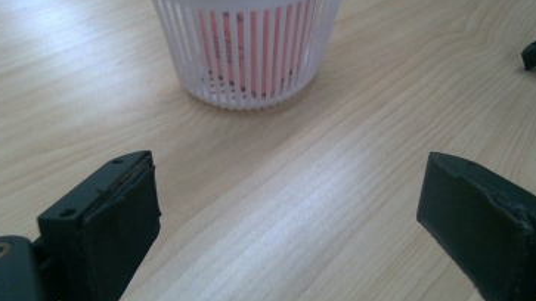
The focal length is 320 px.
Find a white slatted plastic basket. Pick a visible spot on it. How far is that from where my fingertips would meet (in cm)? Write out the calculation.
Where the fingertips would meet: pixel (297, 178), depth ≈ 11.2 cm
White slatted plastic basket: pixel (247, 47), depth ≈ 19.3 cm
Ahead = object depth - fingertip depth = 19.3 - 11.2 = 8.1 cm
Right of the fingertips ≈ -2.3 cm
Down from the fingertips ≈ -7.7 cm
Straight-line distance = √(ahead² + right² + down²) = √(8.1² + (-2.3)² + (-7.7)²) = 11.4 cm
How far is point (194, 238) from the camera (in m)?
0.19
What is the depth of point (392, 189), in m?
0.21
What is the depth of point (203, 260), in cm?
18.0
